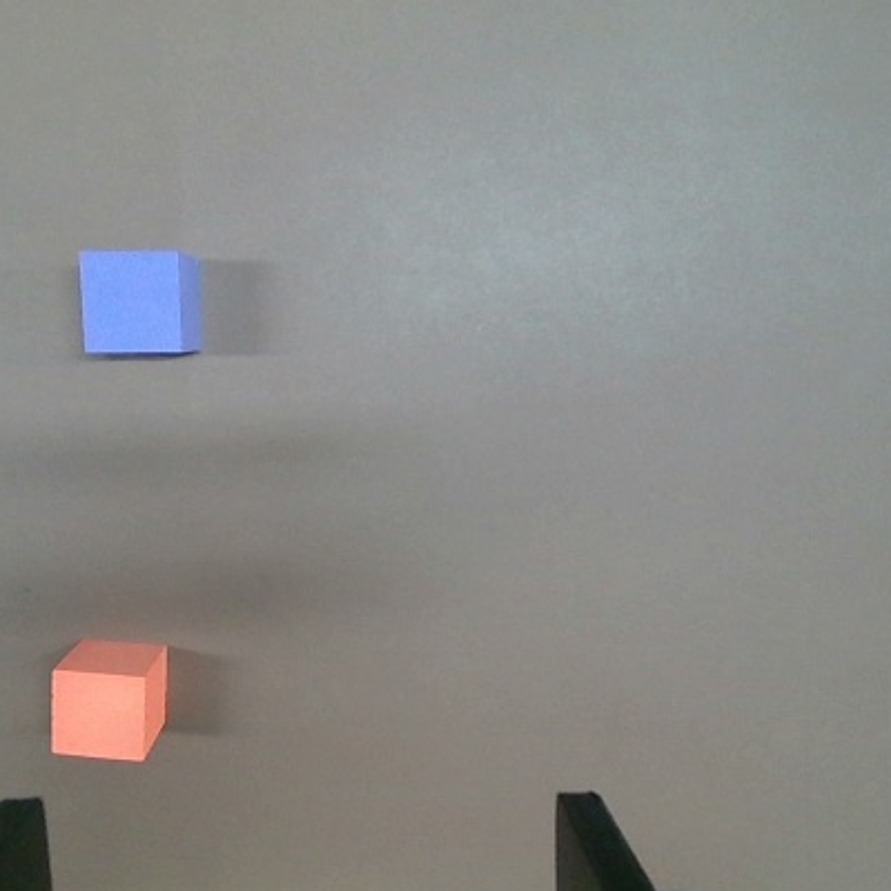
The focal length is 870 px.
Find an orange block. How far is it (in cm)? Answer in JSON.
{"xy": [110, 682], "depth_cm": 56.3}
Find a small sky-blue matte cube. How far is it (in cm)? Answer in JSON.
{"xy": [139, 292], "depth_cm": 51.1}
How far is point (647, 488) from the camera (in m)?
0.59
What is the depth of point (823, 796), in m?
0.63
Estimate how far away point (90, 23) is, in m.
0.54
